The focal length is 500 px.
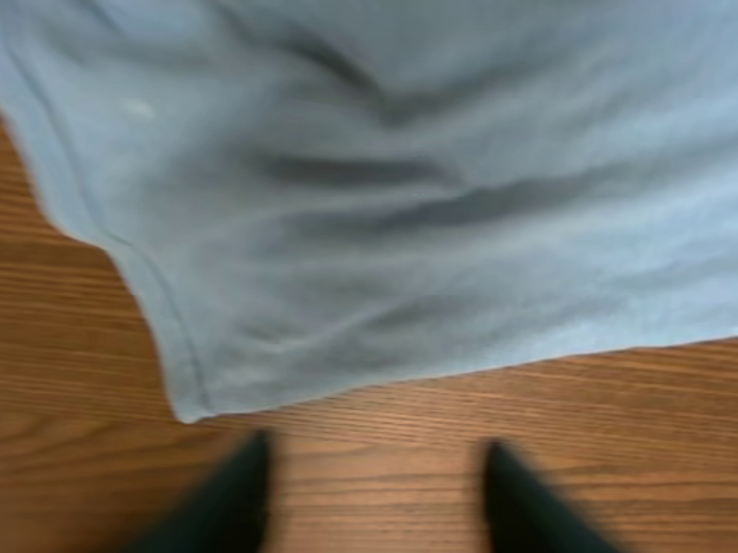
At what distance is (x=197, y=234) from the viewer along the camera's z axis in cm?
18.0

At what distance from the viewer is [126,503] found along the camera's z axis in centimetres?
26.2

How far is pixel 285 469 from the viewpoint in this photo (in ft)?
0.78

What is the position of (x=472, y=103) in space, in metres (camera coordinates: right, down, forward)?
(0.031, -0.052, 0.149)

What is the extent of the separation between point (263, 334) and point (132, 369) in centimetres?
6.3

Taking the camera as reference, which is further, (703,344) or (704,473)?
(704,473)

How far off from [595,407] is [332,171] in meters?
0.14

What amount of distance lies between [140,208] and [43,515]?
0.21 meters

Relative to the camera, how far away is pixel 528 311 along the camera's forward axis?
0.18 meters

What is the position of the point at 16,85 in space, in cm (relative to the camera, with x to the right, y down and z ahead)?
(-11.1, -6.0, 15.9)

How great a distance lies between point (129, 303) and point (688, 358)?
21.7 centimetres

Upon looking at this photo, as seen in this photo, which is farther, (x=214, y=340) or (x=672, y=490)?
(x=672, y=490)

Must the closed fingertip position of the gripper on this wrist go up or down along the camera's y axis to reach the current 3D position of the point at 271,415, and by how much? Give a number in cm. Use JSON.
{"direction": "down", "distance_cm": 2.7}

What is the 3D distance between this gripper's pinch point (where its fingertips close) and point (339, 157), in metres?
0.10

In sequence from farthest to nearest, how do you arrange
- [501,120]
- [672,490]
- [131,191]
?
[672,490], [131,191], [501,120]

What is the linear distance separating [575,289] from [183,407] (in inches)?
6.77

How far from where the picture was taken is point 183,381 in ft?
0.71

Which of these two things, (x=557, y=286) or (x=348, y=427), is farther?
(x=348, y=427)

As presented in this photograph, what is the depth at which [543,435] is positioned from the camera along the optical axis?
21.3cm

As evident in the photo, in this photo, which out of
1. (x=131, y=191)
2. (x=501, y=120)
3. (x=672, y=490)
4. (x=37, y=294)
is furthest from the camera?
(x=672, y=490)

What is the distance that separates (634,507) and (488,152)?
188mm

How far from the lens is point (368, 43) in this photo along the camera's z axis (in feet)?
0.47

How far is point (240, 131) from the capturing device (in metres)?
0.16

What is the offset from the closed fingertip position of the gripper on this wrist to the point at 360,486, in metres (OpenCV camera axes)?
(-0.005, 0.067, 0.144)

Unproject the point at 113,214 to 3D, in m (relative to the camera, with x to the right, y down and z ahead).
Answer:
(-0.091, -0.022, 0.178)

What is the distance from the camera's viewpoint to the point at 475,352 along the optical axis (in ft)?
0.64

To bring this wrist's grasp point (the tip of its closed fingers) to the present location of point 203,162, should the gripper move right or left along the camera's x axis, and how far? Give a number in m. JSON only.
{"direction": "left", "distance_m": 0.056}
